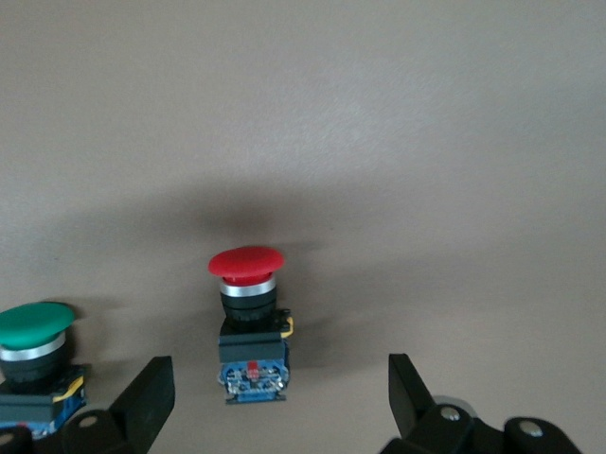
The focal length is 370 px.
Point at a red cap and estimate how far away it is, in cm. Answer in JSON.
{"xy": [249, 265], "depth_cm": 19.1}
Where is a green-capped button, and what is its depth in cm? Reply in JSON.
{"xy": [30, 325], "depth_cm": 19.1}
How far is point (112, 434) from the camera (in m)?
0.097
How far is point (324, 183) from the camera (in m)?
0.207
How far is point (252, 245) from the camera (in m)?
0.212
